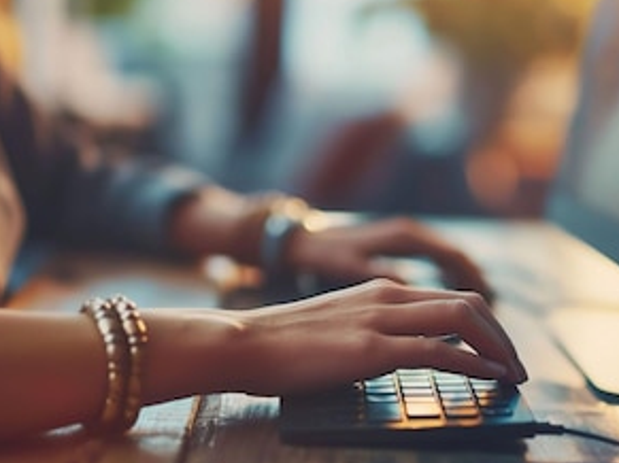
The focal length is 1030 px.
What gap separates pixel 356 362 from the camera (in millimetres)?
653

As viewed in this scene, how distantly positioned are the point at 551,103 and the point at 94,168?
232 cm

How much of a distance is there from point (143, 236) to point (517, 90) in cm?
218

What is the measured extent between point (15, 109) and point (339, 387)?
707 mm

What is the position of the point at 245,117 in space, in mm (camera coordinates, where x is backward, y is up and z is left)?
(-3607, 400, 224)

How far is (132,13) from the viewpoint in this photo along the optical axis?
4.11 meters

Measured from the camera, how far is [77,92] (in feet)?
12.5

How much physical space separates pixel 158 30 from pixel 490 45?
5.83ft

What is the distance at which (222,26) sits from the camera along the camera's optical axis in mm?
4394

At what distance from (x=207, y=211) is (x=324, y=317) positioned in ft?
1.71

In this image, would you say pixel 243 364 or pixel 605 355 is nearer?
pixel 243 364

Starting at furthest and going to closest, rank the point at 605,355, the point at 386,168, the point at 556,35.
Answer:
the point at 556,35, the point at 386,168, the point at 605,355

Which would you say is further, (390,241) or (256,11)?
(256,11)

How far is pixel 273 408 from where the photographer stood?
2.24 ft

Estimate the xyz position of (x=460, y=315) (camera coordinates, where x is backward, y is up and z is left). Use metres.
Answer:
(-0.68, -0.06, -0.10)

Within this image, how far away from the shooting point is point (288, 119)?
2693mm

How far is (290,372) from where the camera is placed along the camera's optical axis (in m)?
0.66

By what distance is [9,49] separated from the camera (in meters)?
2.04

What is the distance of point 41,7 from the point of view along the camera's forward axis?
313 centimetres

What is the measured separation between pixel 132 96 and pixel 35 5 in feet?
2.96

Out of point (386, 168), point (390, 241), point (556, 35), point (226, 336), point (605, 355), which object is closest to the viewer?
point (226, 336)

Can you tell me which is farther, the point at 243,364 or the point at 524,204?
the point at 524,204

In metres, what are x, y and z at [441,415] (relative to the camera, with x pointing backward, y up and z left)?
(-0.64, -0.11, -0.08)
